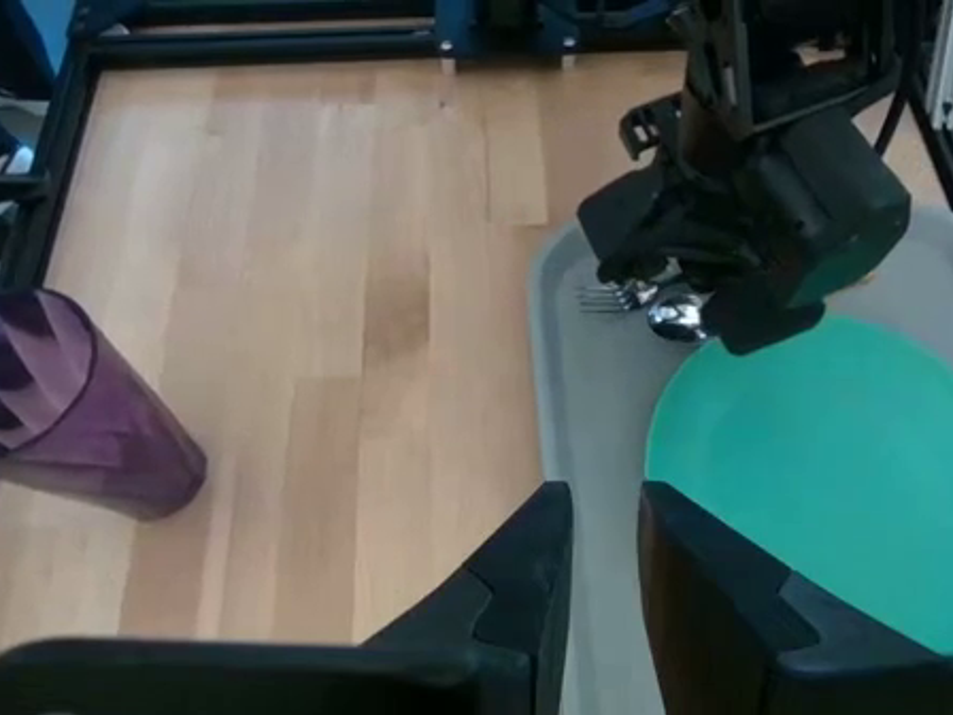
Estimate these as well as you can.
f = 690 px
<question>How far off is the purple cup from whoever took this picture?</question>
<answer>Approx. 36.9cm</answer>
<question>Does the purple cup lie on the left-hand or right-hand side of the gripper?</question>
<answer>Left</answer>
